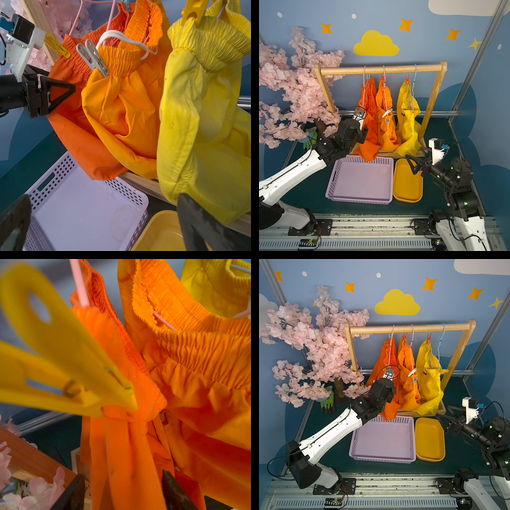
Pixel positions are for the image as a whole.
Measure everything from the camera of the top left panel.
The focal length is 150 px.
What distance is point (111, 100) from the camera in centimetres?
23.5

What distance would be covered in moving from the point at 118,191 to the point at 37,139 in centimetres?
61.9

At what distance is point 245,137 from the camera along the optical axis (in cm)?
46.2

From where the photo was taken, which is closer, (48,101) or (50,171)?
(48,101)

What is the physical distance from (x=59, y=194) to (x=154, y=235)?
1.105 feet

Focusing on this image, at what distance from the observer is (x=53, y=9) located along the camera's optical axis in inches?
16.49

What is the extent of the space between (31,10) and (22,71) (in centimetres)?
26.2

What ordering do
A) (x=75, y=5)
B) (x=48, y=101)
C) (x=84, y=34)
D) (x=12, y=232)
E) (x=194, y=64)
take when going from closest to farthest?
(x=12, y=232) < (x=194, y=64) < (x=48, y=101) < (x=75, y=5) < (x=84, y=34)

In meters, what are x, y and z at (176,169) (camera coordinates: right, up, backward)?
(0.052, -0.043, -0.173)

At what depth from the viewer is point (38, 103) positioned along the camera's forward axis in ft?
0.77

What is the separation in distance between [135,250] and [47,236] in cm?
27.5

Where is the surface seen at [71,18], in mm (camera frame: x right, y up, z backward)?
(-195, 361, -501)

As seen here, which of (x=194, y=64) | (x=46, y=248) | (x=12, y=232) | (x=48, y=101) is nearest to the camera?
(x=12, y=232)

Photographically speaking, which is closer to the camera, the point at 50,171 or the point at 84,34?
the point at 50,171

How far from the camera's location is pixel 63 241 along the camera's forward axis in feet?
1.33

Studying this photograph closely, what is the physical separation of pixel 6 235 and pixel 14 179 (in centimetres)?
75.9

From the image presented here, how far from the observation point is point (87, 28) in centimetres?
58.3

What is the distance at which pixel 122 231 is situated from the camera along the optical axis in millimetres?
403

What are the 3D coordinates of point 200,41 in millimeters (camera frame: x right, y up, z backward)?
(78, 84, -173)

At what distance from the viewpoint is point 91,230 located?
0.41 metres

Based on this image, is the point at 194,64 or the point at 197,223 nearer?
the point at 197,223

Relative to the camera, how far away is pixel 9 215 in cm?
7.1

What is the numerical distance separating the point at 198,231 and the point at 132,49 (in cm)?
22.5
